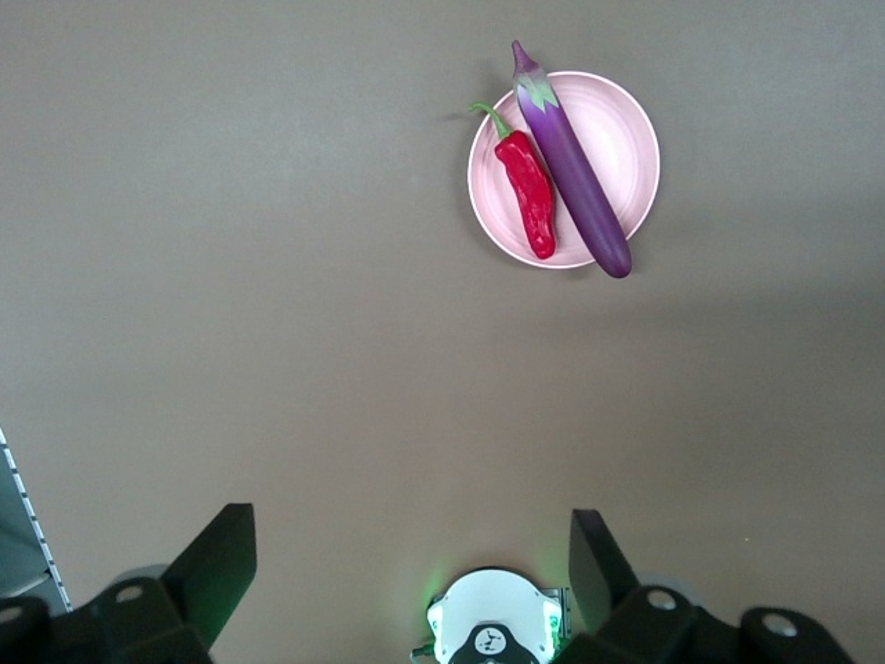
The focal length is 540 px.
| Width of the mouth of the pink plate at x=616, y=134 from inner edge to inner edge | 187 millimetres |
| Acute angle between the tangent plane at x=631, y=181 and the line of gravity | 66° |
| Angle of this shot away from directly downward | 17° |
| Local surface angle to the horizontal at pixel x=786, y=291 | 0° |
